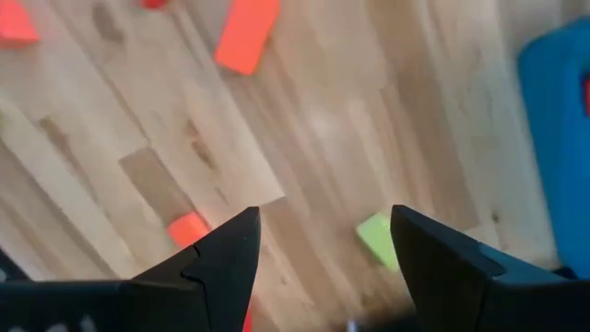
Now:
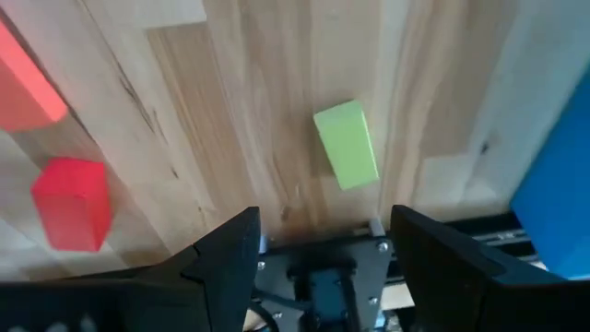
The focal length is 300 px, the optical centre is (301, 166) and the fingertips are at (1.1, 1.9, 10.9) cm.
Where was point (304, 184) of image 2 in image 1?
[367, 273]
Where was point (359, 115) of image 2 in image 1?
[382, 220]
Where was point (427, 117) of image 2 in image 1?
[433, 208]
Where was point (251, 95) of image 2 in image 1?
[316, 224]
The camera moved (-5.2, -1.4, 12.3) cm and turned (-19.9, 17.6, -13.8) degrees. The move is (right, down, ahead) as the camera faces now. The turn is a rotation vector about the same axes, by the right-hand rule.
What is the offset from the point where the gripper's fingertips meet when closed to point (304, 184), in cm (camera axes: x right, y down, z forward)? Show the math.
In image 1: (367, 273)
Lens distortion: small
Without the rotation = (367, 273) rotated by (19.9, -17.6, 13.8) degrees = (259, 165)
Parallax in x = 259 − 304 = -45 px
Pixels from centre = 259 − 301 = -42 px
Depth = (focal length × move right − pixels from centre × move ahead) / parallax = (300 × (-5.2) − (-42) × 12.3) / (-45) = (-1560 − (-516.6)) / (-45) = -1043.4 / (-45) = 23.2 cm
Right of the camera = (x − centre x) × depth / focal length = (304 − 301) × 23.2 / 300 = 0.2 cm
Down from the camera = (y − centre y) × depth / focal length = (184 − 166) × 23.2 / 300 = 1.4 cm
Offset = (right, down, depth) − fingertips = (0.2, 1.4, 23.2) − (1.1, 1.9, 10.9) = (-0.9, -0.5, 12.3) cm
Is that point where the fingertips would close? no
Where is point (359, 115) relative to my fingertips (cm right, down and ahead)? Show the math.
In image 1: (382, 220)
Lens distortion: small
Without the rotation = (382, 220) rotated by (19.9, -17.6, 13.8) degrees = (286, 121)
Parallax in x = 286 − 359 = -73 px
Pixels from centre = 286 − 301 = -15 px
Depth = (focal length × move right − pixels from centre × move ahead) / parallax = (300 × (-5.2) − (-15) × 12.3) / (-73) = (-1560 − (-184.5)) / (-73) = -1375.5 / (-73) = 18.8 cm
Right of the camera = (x − centre x) × depth / focal length = (359 − 301) × 18.8 / 300 = 3.6 cm
Down from the camera = (y − centre y) × depth / focal length = (115 − 166) × 18.8 / 300 = -3.2 cm
Offset = (right, down, depth) − fingertips = (3.6, -3.2, 18.8) − (1.1, 1.9, 10.9) = (2.5, -5.1, 7.9) cm
Is that point where the fingertips would close? no
